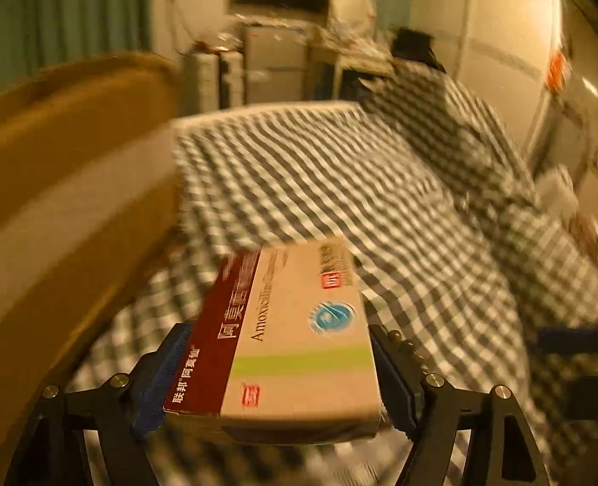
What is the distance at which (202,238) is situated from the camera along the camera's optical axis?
8.21 inches

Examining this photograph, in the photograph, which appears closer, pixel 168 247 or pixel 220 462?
pixel 220 462

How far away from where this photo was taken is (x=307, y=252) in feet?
0.512

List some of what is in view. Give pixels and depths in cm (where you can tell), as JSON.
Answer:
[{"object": "medicine box", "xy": [291, 342], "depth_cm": 9.8}, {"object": "cardboard box", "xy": [43, 231]}]

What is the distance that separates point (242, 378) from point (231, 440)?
3.2 centimetres

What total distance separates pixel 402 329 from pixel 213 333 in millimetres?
132

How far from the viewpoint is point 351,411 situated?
6.6 centimetres

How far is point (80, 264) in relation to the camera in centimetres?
9.3

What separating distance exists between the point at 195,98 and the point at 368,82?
1.090 m

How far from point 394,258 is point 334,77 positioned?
1.783 m

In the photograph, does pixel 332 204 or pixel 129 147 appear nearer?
pixel 129 147

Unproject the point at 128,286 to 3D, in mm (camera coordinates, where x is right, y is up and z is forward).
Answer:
(-110, -27, 143)

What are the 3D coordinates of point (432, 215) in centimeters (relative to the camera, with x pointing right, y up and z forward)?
(15.0, 3.2, 26.6)

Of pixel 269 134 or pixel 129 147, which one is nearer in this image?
pixel 129 147

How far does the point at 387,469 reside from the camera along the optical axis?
10.6cm

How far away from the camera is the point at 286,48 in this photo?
1.307 meters

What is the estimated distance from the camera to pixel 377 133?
37.4 centimetres

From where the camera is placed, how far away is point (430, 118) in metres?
0.333
